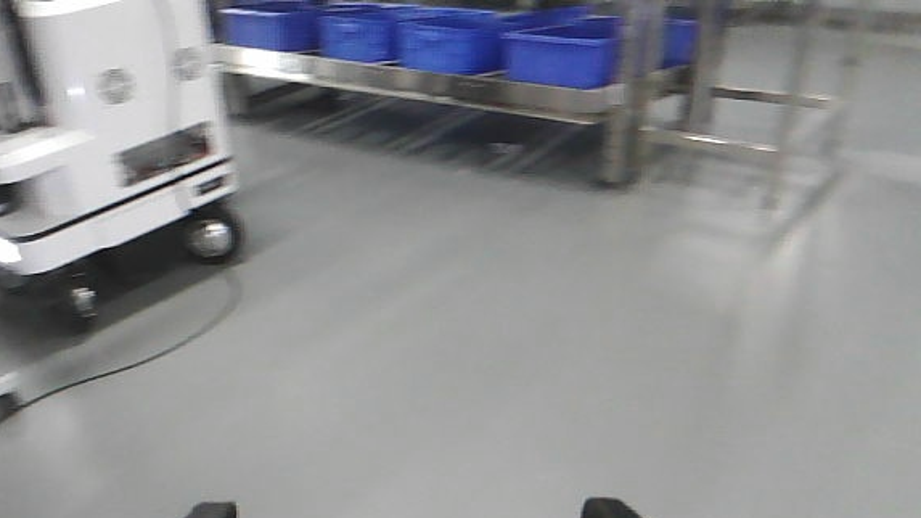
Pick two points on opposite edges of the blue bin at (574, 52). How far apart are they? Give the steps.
True size ~ 37.8 cm
Edges: (505, 52), (618, 52)
Apparent size = 618 - 505 = 113 px
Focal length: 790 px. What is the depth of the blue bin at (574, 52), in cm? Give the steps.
Depth = focal length * true size / apparent size = 790 * 37.8 / 113 = 264.3 cm
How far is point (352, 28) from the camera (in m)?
3.34
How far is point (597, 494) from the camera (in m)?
1.60
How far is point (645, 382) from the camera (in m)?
1.90
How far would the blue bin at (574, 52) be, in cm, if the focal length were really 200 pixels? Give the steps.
Depth = focal length * true size / apparent size = 200 * 37.8 / 113 = 66.9 cm
